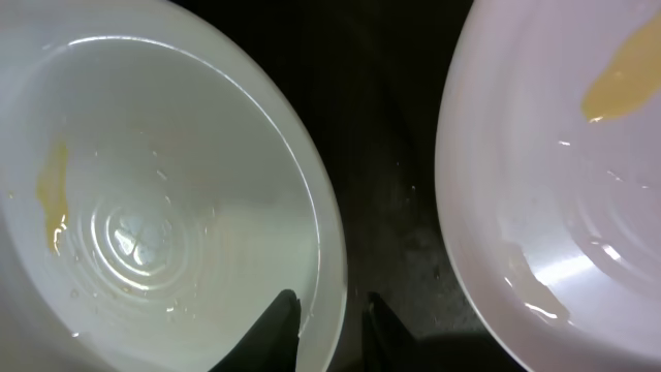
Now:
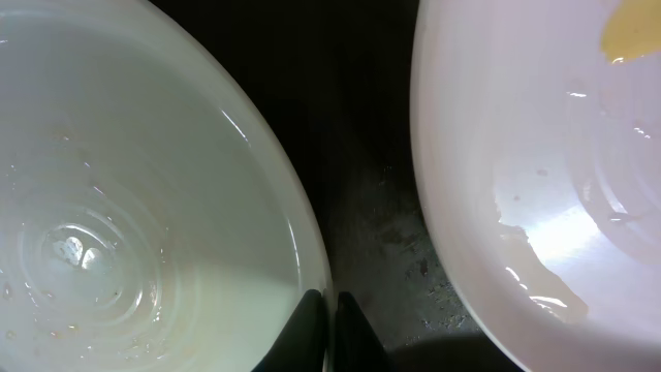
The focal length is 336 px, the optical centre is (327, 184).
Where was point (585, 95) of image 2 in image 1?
[569, 144]
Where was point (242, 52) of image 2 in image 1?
[303, 88]
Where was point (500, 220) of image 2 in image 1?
[501, 236]
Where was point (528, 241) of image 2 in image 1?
[523, 255]
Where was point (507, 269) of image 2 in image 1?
[505, 278]
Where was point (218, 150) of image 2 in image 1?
[276, 164]
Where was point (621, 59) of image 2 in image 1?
[597, 119]
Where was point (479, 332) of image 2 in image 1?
[481, 331]
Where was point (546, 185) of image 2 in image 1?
[541, 211]
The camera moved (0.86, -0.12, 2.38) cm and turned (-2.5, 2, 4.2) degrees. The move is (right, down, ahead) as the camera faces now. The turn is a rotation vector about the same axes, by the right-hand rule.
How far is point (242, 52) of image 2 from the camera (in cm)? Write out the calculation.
Same point in image 1: (303, 88)
Lens distortion: small
With the camera's turn undone = (303, 88) rotated by (2.5, -2, -4.2) degrees = (283, 74)
Disparity in x = 283 - 242 = 41 px
Pixels from centre = 283 - 327 = -44 px
Depth = (focal length * move right - pixels from centre * move ahead) / disparity = (336 * 0.86 - (-44) * 2.38) / 41 = (288.96 - (-104.72)) / 41 = 393.68 / 41 = 9.6 cm
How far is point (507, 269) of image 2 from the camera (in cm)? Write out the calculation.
Same point in image 1: (505, 278)
Lens distortion: small
With the camera's turn undone = (505, 278) rotated by (2.5, -2, -4.2) degrees = (494, 248)
Disparity in y = 248 - 269 = -21 px
Pixels from centre = 248 - 184 = 64 px
Depth = (focal length * move down - pixels from centre * move ahead) / disparity = (336 * (-0.12) - 64 * 2.38) / (-21) = (-40.32 - 152.32) / (-21) = -192.64 / (-21) = 9.2 cm
